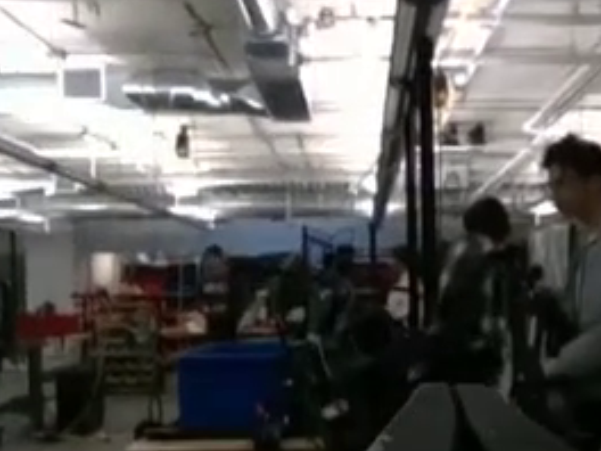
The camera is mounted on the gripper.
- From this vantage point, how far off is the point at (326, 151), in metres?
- About 5.74m.
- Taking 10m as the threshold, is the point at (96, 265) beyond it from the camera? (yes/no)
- No.
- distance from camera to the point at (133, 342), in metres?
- About 5.90m.
